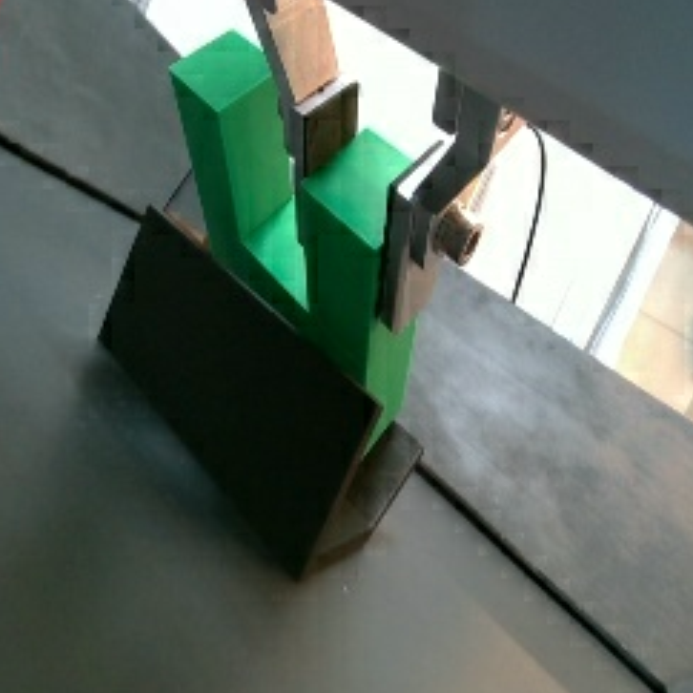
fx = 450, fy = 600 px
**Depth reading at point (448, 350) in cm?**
42.8 cm

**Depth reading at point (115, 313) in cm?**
18.4 cm

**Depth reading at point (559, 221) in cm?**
53.8 cm

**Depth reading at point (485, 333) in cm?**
44.5 cm

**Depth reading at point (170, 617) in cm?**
9.6 cm

